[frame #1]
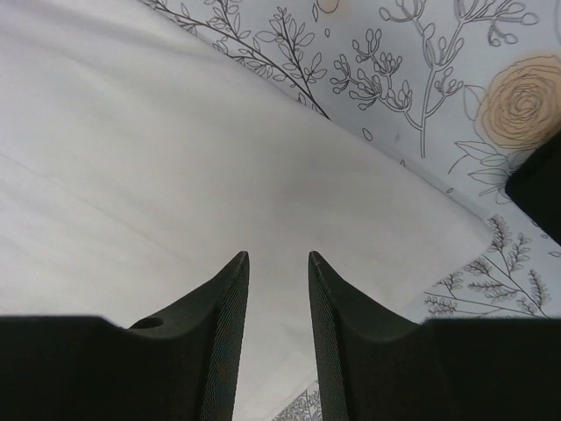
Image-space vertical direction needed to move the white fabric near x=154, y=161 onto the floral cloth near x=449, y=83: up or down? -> up
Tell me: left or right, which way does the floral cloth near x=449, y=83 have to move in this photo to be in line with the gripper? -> left
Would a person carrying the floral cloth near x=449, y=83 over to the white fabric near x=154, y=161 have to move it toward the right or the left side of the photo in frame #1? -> left
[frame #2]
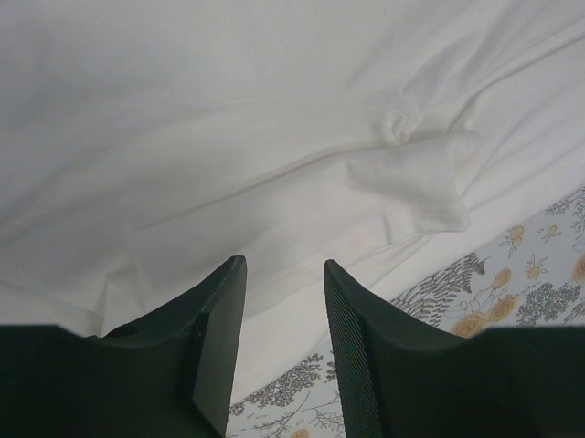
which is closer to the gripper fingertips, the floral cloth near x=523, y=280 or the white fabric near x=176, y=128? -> white fabric
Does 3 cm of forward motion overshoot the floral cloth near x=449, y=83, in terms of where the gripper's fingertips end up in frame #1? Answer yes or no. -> No.
